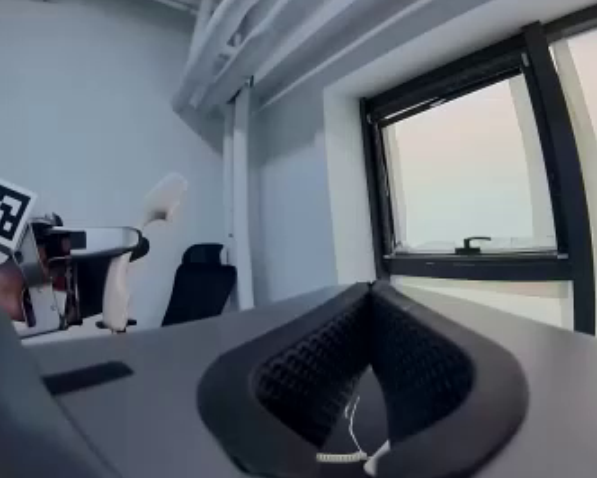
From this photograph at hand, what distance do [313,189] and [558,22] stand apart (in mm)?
1273

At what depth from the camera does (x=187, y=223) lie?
76.11 inches

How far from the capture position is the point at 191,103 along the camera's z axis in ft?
6.17

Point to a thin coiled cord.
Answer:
(338, 457)

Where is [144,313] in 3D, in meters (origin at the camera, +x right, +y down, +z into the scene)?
(-1.003, 0.514, 1.815)

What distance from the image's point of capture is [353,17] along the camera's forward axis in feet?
2.91

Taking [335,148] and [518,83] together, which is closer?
[518,83]

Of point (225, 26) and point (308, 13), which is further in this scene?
point (225, 26)

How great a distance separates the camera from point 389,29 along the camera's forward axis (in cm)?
79.8

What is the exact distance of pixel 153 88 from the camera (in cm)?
175.4

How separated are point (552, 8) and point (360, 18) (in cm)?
78.4

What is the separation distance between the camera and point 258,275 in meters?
2.01

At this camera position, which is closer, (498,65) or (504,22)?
(504,22)

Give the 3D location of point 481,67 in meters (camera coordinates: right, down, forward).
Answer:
(0.687, -0.640, 0.739)

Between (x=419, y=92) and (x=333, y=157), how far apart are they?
50.7 centimetres

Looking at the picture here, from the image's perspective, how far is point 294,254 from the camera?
1.55m

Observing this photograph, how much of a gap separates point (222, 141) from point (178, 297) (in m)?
1.12

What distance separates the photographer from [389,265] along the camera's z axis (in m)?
1.36
